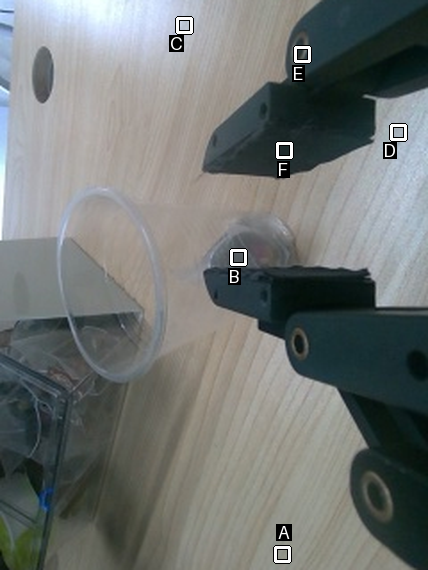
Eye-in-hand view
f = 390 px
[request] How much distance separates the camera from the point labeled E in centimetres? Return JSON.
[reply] {"value_cm": 6.6}
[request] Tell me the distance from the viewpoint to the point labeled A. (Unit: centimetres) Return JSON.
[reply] {"value_cm": 22.8}
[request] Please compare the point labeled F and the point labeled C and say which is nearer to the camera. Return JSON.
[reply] {"value": "point labeled F"}
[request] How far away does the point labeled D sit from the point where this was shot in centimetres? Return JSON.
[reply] {"value_cm": 14.9}
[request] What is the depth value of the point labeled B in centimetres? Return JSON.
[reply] {"value_cm": 15.4}
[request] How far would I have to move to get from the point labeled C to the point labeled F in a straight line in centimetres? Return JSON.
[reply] {"value_cm": 18.5}
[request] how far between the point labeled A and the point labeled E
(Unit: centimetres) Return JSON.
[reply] {"value_cm": 25.2}
